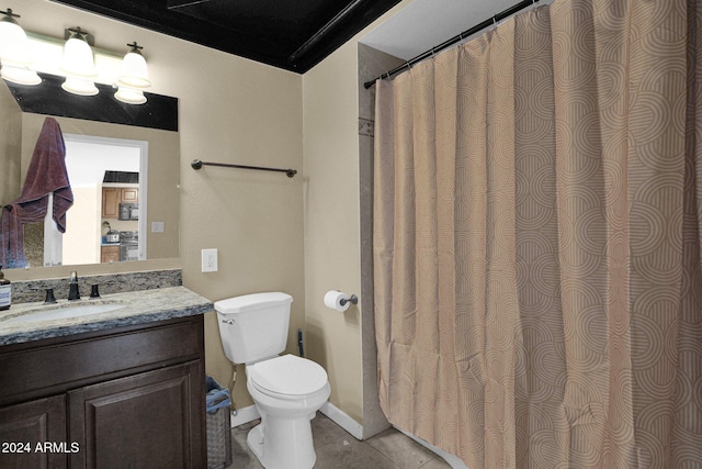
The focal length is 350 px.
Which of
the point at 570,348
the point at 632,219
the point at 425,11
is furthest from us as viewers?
the point at 425,11

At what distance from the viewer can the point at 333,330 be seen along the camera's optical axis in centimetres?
216

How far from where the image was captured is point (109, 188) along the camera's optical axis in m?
1.74

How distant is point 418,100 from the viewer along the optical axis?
169 centimetres

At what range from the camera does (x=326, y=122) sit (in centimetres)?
218

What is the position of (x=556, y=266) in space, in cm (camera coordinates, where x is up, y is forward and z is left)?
(-11, 122, -72)

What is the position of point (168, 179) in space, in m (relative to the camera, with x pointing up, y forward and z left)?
(0.30, 1.89, 0.99)

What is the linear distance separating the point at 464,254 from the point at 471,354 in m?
0.42

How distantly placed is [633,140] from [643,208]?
19 centimetres

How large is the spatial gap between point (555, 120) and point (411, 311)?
3.38 ft

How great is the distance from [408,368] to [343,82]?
5.29 ft

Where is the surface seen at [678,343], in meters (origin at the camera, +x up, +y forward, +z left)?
(-0.29, 0.94, -0.88)

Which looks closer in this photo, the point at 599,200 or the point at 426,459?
the point at 599,200

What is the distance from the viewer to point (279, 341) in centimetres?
204

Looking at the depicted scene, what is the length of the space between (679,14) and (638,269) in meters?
0.67

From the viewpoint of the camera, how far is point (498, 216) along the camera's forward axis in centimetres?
137

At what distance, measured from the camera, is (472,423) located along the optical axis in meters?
1.46

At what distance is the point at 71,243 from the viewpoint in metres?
1.65

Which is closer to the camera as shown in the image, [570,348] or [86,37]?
[570,348]

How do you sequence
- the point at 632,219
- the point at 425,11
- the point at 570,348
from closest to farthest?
1. the point at 632,219
2. the point at 570,348
3. the point at 425,11

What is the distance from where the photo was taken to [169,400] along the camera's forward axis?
137cm

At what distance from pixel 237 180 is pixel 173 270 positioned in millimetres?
630
